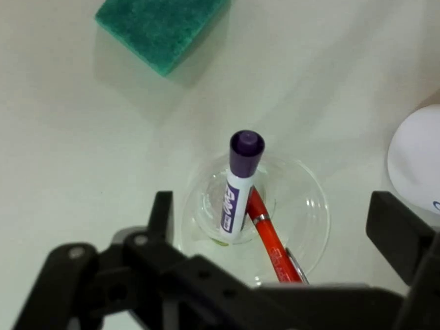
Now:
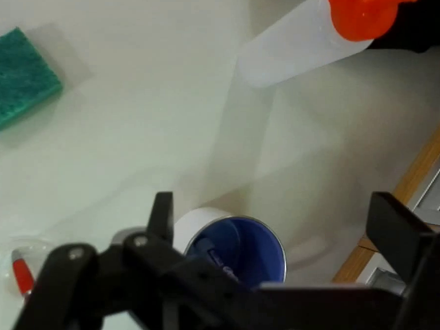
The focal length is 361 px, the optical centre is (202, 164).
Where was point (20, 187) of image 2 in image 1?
[210, 131]
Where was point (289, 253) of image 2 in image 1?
out of view
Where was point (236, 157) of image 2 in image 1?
out of view
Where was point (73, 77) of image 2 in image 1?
out of view
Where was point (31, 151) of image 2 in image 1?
[212, 85]
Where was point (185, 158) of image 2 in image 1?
[391, 49]
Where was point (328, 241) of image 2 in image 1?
out of view
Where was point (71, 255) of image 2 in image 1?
on the gripper
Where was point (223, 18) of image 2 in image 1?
out of view
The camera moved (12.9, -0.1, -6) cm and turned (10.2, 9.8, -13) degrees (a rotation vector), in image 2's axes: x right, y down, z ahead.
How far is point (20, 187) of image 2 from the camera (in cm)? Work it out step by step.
Same point in image 1: (210, 131)
Lens distortion: small
Without the rotation = (210, 131) rotated by (-10.2, -9.8, 13) degrees = (148, 191)
Shift in x = 148 - 20 = 128 px
Pixels from centre = 148 - 202 = -54 px
Depth = (focal length × move right - pixels from centre × move ahead) / shift = (361 × 12.9 - (-54) × (-6)) / 128 = (4656.9 - 324) / 128 = 4332.9 / 128 = 33.9 cm
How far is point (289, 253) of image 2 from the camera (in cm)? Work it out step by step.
Same point in image 1: out of view, so can't triangulate
Depth ≈ 42.6 cm
